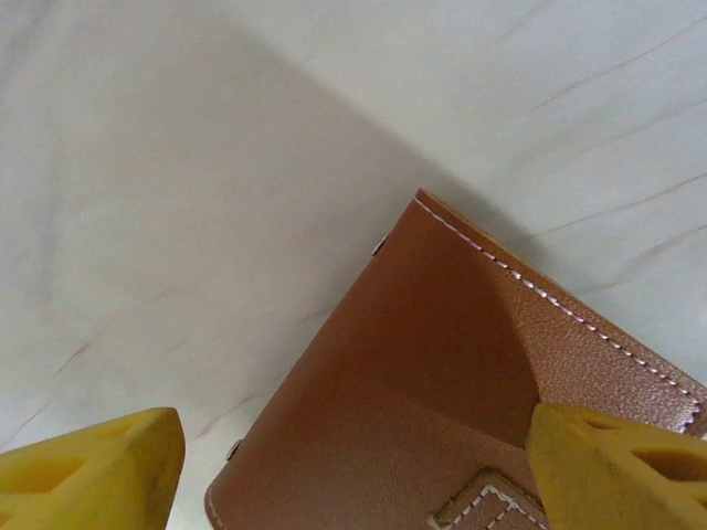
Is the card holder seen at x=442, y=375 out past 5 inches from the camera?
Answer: No.
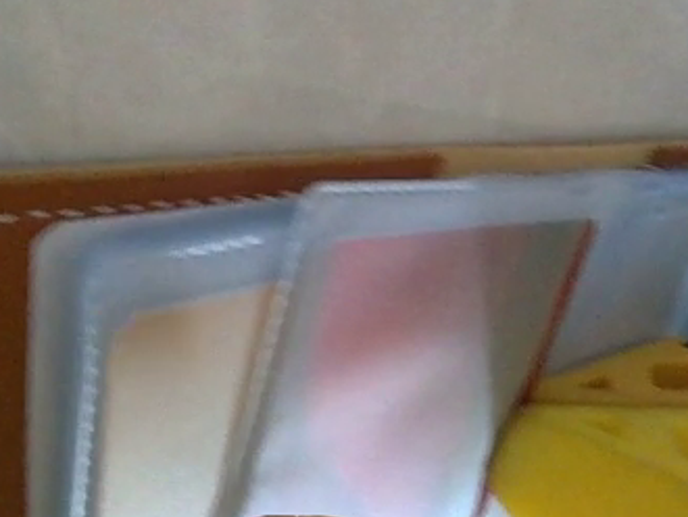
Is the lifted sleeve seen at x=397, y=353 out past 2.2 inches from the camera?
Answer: Yes.
